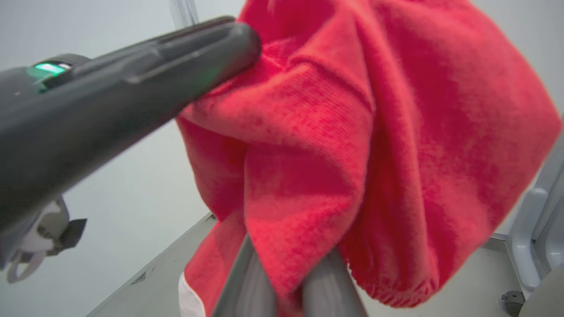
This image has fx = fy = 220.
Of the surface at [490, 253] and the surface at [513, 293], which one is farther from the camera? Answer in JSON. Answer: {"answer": "surface at [490, 253]"}
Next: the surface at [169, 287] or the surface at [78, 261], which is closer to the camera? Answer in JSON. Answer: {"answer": "surface at [78, 261]"}
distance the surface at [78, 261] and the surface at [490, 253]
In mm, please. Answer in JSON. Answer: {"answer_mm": 1083}
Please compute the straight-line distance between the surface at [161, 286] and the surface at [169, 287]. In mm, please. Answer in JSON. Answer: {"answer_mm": 28}
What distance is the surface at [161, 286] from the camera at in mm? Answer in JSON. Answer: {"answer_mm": 649}
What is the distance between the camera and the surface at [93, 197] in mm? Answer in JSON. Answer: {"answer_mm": 517}
